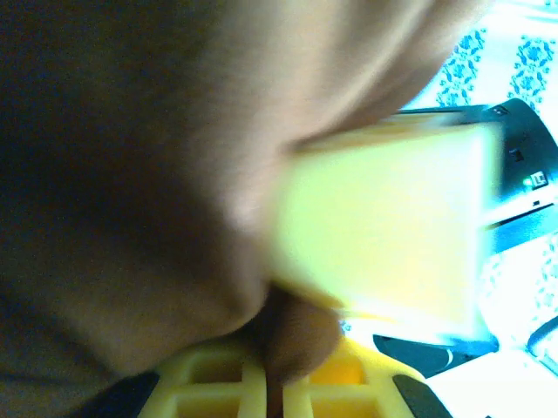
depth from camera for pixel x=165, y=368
6.6 cm
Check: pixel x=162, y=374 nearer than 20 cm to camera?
yes
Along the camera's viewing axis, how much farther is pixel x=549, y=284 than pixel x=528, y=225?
49.6 cm
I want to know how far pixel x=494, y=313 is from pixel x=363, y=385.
74.3 cm
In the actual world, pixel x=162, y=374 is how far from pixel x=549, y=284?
83.6 cm
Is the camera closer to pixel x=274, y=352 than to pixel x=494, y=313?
yes
